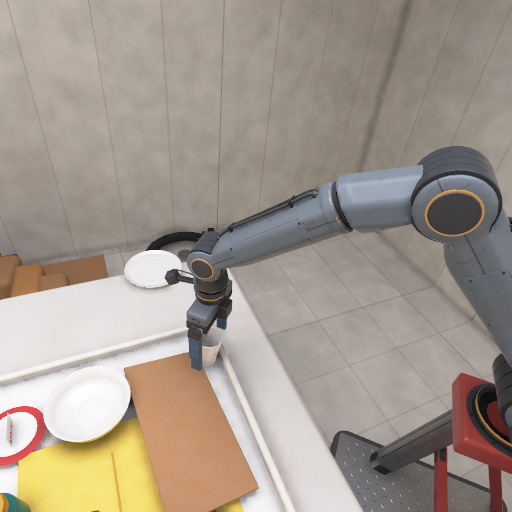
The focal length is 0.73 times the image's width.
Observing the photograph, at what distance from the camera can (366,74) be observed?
2.346 m

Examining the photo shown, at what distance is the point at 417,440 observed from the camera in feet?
3.773

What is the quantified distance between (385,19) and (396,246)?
1.380 meters

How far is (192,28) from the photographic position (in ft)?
5.914

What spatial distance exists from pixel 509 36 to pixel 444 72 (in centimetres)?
35.2

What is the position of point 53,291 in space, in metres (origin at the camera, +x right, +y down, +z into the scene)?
(-0.596, 0.104, 1.120)

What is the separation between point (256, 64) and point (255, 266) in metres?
1.142

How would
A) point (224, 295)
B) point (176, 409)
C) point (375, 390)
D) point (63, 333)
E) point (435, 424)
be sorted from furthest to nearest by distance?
point (375, 390), point (435, 424), point (63, 333), point (176, 409), point (224, 295)

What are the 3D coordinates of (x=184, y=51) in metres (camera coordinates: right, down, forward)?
(-0.348, -0.994, 1.851)

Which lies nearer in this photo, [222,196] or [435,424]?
[435,424]

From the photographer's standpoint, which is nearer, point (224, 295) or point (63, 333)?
point (224, 295)

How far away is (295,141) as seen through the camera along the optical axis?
2442 mm

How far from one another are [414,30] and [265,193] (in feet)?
4.172

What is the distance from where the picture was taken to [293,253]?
2512 mm

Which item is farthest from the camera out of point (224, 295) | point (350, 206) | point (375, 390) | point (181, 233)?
point (181, 233)

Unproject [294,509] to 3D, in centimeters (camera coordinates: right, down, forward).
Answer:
(7.2, 47.6, 71.5)

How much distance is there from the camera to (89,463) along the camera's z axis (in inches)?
29.89

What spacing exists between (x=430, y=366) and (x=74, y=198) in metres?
2.074

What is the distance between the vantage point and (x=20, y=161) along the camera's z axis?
6.102 feet

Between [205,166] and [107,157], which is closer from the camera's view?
[107,157]

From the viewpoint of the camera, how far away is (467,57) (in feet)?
6.241

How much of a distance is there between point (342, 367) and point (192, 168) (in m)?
1.393

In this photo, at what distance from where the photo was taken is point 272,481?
760mm
